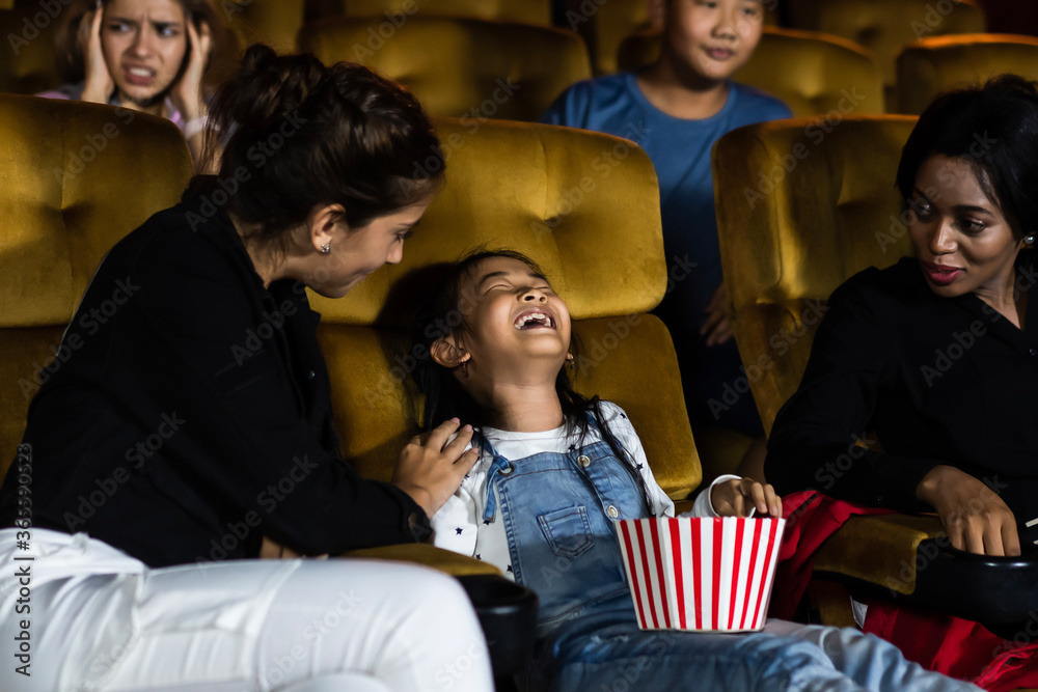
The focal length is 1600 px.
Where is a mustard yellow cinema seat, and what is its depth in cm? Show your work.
Position in the image: (572, 253)
Edges: (326, 353), (659, 241)
Size in pixels = sqrt((659 - 326)^2 + (353 - 241)^2) = 351 px
True size ≈ 44.5 cm
Distance from the camera = focal length * true size / size in pixels = 1600 * 44.5 / 351 = 202.8 cm
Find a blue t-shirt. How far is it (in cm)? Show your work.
Position in the image: (673, 174)
Edges: (633, 73), (695, 338)
Size in pixels = sqrt((695 - 633)^2 + (338 - 73)^2) = 272 px
True size ≈ 45.0 cm
Distance from the camera = focal length * true size / size in pixels = 1600 * 45.0 / 272 = 264.7 cm
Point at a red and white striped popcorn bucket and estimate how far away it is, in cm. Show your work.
Position in the image: (701, 571)
Edges: (624, 564), (773, 573)
Size in pixels = sqrt((773 - 624)^2 + (573 - 564)^2) = 149 px
True size ≈ 14.2 cm
Distance from the camera = focal length * true size / size in pixels = 1600 * 14.2 / 149 = 152.5 cm
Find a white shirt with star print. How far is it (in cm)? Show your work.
Position in the image: (521, 445)
Edges: (432, 520), (737, 476)
Size in pixels = sqrt((737 - 432)^2 + (520 - 476)^2) = 308 px
True size ≈ 34.2 cm
Distance from the camera = focal length * true size / size in pixels = 1600 * 34.2 / 308 = 177.7 cm
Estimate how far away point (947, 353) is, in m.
1.926
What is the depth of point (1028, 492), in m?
1.862
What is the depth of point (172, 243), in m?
1.499
